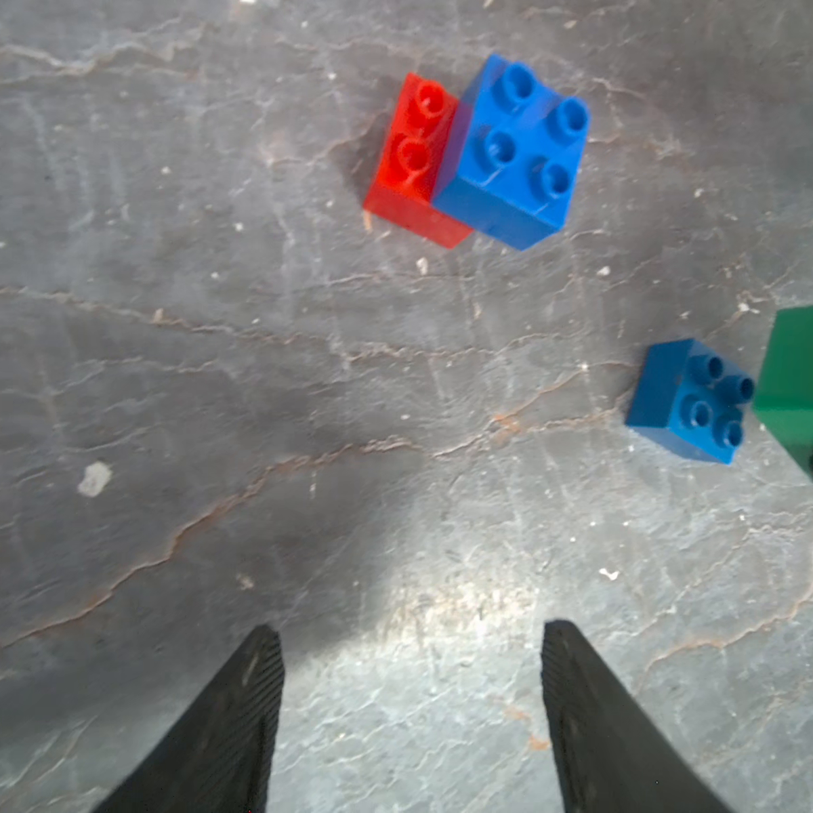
gripper lateral delta to the red brick seen at [411, 154] (centimeters; positive means right): 0.1
measured fingertip distance to the small blue brick seen at [688, 401] (centimeters): 12.3
fingertip approach distance the dark green bar seen at [794, 395] (centimeters): 4.7
